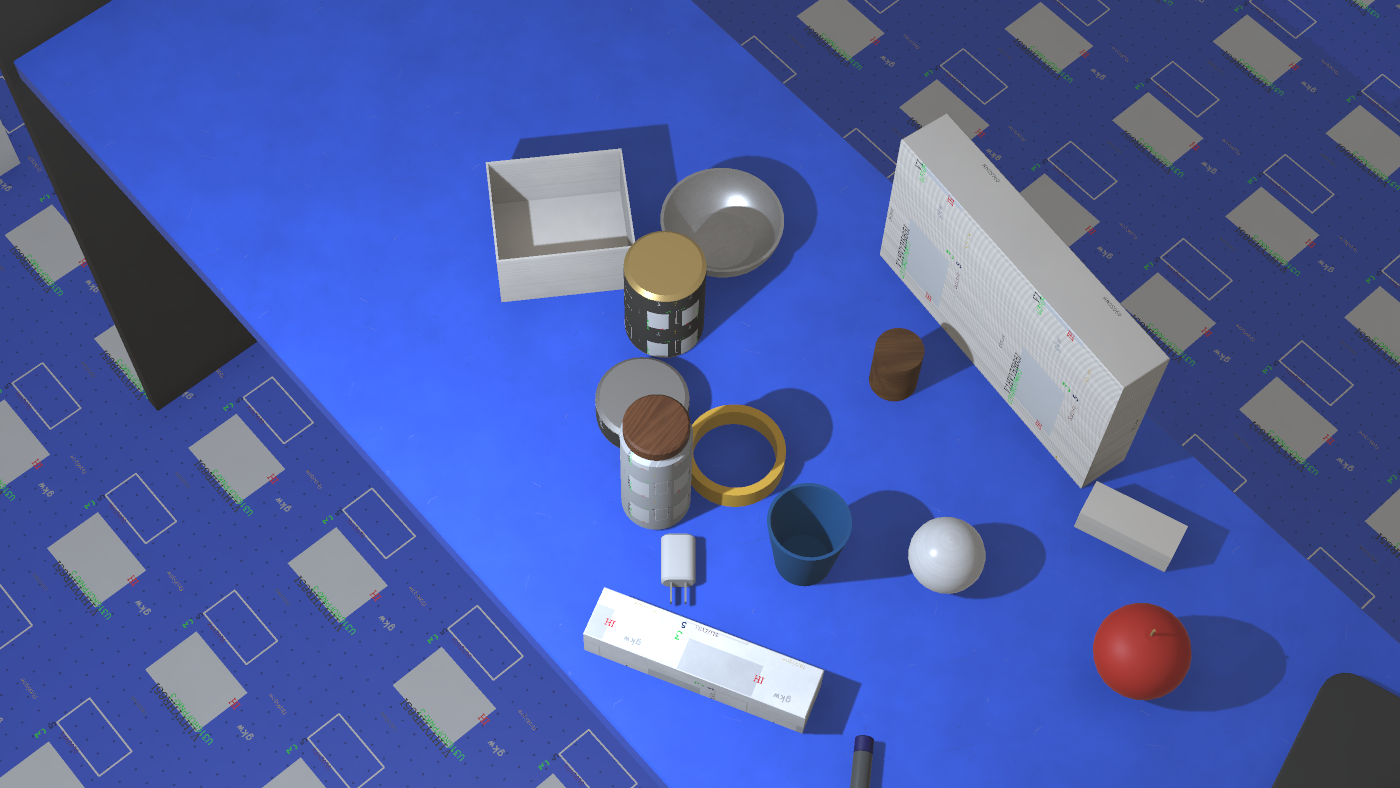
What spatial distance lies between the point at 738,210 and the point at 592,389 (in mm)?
236

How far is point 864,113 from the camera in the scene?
298.3cm

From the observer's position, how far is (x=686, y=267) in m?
1.860

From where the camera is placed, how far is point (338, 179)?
6.650 ft

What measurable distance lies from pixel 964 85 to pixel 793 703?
1.479 metres

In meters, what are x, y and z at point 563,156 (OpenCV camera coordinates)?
(-0.128, -0.223, 1.959)

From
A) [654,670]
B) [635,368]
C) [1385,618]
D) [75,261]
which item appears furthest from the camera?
[75,261]

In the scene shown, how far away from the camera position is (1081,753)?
1770 millimetres

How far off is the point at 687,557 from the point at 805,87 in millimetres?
1323

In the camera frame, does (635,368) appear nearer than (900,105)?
Yes

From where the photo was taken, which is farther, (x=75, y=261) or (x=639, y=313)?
(x=75, y=261)

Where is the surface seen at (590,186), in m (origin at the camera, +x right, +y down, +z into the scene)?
(-0.105, -0.199, 2.010)

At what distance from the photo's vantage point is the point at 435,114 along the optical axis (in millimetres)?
2065

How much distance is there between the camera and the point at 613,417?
6.141 ft

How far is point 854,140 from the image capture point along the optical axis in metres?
2.960

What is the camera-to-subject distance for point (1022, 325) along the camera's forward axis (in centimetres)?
181.7

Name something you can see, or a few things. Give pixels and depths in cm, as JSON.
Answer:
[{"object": "plug", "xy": [677, 561], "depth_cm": 182.3}]

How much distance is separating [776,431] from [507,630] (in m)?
0.824
